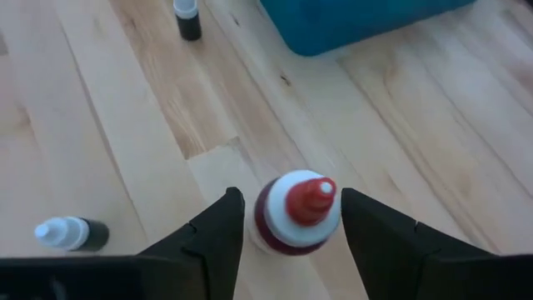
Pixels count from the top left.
Input: Starting at the small dark-filled bottle at (74, 235) in the picture, which horizontal direction leads away from the red-topped food coloring bottle at (297, 212), right or left?
Output: left
Input: If you subtract the horizontal image position of the red-topped food coloring bottle at (297, 212) from that of the small dark-filled bottle at (74, 235), measured from the left edge, is the result positive?
Output: no
Input: Would the small dark-filled bottle at (74, 235) need a longer hook than the red-topped food coloring bottle at (297, 212) to pull it in to the camera?
Output: yes
